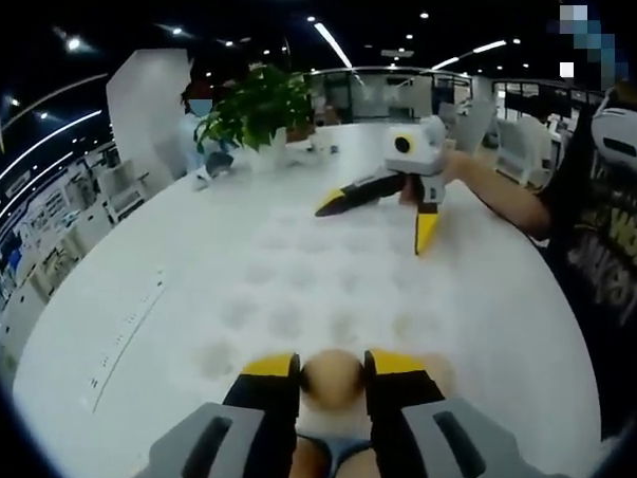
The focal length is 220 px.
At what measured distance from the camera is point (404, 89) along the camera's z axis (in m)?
4.448

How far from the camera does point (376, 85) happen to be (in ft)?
14.960

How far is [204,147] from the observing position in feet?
2.225

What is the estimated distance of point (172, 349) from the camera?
0.616 ft

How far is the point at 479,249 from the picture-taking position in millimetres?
252

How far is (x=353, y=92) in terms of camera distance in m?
4.764

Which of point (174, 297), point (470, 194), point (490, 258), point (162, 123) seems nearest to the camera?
point (490, 258)

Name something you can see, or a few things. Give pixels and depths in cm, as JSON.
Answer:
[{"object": "smooth tan egg", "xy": [332, 379], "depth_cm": 8.9}, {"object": "white foam egg tray", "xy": [297, 276], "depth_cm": 22.3}]

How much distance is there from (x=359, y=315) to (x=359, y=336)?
0.80 inches

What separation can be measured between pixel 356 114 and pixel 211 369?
5997mm

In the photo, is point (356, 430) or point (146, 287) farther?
point (146, 287)

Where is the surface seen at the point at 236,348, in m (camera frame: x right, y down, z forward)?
(-0.068, 0.088, 0.158)

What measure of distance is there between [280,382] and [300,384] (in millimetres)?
26

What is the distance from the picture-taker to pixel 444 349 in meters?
0.130

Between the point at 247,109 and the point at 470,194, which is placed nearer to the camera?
the point at 470,194

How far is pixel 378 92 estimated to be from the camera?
15.265ft

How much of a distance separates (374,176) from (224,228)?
0.925ft

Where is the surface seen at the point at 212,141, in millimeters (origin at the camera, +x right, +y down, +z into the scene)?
(-384, -356, 691)
